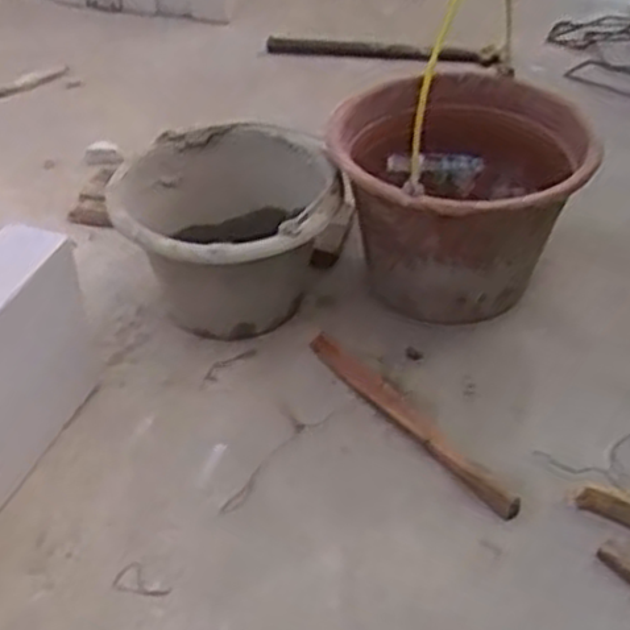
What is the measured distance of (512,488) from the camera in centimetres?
89.2

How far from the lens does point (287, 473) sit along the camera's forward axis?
95.2 cm

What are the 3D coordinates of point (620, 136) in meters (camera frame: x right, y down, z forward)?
(0.388, -0.227, 1.305)

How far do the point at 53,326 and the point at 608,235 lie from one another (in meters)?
0.639

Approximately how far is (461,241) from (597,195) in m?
0.270

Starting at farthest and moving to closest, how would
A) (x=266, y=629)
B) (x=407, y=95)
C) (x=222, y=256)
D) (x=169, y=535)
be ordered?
(x=407, y=95) → (x=222, y=256) → (x=169, y=535) → (x=266, y=629)

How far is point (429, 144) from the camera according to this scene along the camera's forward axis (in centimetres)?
113.9

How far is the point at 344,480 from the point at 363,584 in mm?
122

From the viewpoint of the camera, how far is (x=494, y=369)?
1.036 meters

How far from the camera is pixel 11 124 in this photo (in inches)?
57.72

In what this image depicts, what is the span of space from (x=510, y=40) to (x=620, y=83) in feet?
0.530

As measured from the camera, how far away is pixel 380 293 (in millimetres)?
1103

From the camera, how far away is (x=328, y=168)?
3.581 ft

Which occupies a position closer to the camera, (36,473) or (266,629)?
(266,629)

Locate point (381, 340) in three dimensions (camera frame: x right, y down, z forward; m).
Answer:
(0.072, 0.029, 1.078)

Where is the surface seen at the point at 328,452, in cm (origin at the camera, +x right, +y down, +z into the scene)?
(1.3, 13.7, 96.6)

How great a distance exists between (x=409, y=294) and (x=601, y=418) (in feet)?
0.800

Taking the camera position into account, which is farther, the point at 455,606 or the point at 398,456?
the point at 398,456

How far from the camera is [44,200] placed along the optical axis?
1.339m

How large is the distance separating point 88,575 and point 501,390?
45.3 centimetres

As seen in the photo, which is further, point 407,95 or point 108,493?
point 407,95

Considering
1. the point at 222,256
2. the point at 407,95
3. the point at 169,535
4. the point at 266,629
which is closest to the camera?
the point at 266,629

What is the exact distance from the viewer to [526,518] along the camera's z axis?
2.890 feet
